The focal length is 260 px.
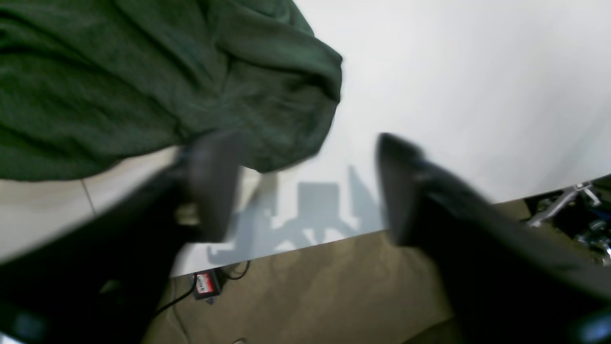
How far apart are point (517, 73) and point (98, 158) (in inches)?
14.54

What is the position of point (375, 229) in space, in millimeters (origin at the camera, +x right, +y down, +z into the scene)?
(66, 55, 250)

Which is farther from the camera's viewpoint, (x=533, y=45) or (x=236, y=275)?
(x=236, y=275)

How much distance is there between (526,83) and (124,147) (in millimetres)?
358

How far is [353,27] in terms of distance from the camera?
0.214 m

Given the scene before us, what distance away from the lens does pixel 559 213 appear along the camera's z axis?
1.384 feet

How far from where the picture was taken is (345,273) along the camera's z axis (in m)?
1.033

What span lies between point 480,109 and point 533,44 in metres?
0.077

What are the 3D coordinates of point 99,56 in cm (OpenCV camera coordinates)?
(-15.1, -8.5, 18.8)

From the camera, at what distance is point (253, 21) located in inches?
7.62

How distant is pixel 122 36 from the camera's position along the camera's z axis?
0.192 m

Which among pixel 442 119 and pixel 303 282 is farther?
pixel 303 282

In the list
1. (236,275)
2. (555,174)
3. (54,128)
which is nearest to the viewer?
(54,128)

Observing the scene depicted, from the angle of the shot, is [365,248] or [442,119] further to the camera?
[365,248]

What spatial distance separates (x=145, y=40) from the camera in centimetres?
19.4

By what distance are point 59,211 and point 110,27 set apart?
0.150 m

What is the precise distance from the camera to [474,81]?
0.237 metres

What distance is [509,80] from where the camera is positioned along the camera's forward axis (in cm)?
24.1

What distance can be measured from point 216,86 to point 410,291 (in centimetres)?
116.2

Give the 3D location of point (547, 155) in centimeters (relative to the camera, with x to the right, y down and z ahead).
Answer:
(24.4, -1.8, 26.2)

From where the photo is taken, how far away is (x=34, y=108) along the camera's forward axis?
7.50 inches

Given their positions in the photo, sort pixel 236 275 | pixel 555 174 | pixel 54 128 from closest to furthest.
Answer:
pixel 54 128
pixel 555 174
pixel 236 275

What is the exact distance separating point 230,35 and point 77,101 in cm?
12.4
